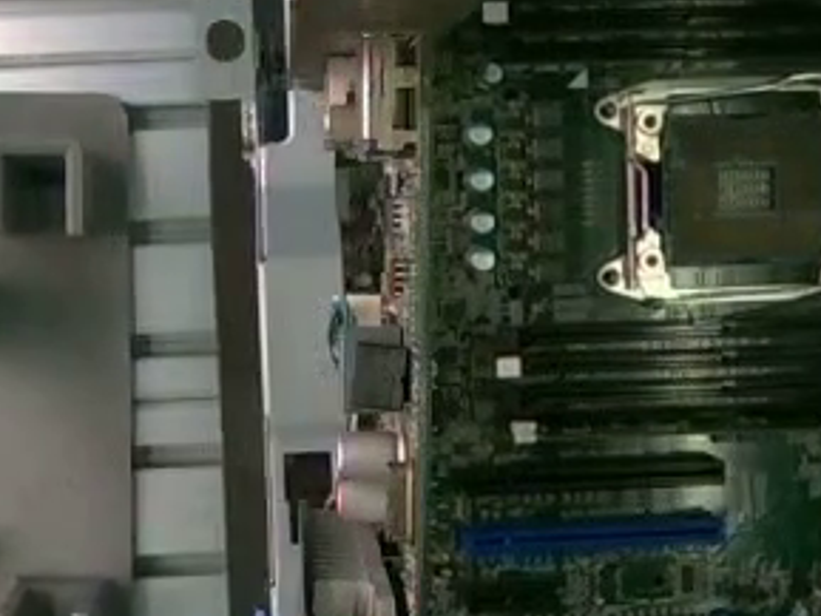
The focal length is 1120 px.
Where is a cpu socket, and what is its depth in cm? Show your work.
Location: (745, 168)
Opposite edges: (737, 78), (737, 296)
Span in the image = 296 − 78 = 218 px
Real span ≈ 7.4 cm
Distance from the camera = focal length × real span ÷ span in the image = 1120 × 7.4 ÷ 218 = 38.0 cm
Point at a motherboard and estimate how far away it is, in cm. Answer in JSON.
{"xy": [762, 276], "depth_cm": 38.1}
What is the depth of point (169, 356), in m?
0.40
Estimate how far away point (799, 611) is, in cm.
39.1
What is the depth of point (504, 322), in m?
0.38
